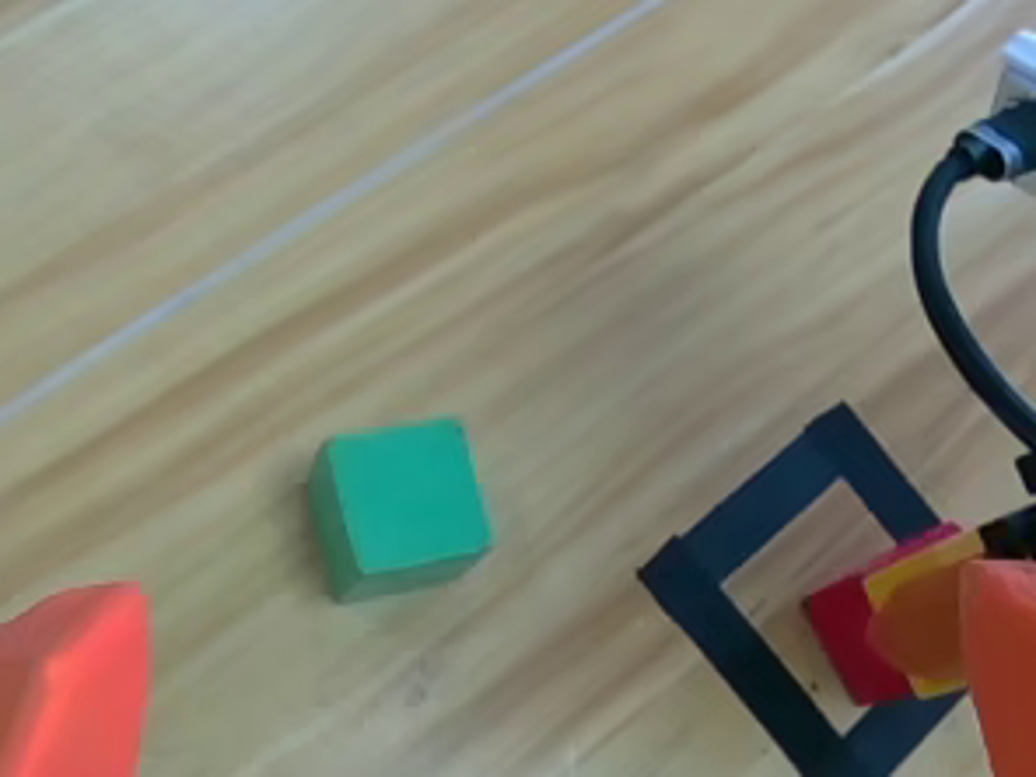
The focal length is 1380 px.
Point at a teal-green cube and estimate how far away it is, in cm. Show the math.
Pixel: (400, 519)
Endpoints: (382, 431), (416, 584)
Span in the image = √((416 - 382)² + (584 - 431)²) = 157 px
True span ≈ 4.4 cm
Depth = focal length × true span / span in the image = 1380 × 4.4 / 157 = 38.7 cm
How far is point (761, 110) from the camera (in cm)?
49.6
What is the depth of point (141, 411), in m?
0.413
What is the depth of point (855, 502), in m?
0.466
